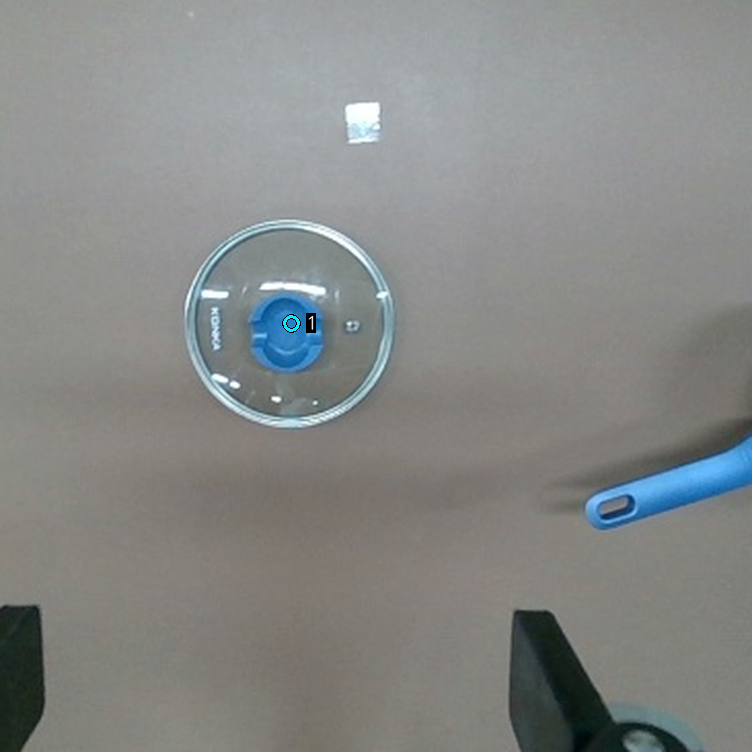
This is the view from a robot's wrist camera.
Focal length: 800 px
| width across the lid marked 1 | 6.7 inches |
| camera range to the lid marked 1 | 24.5 inches |
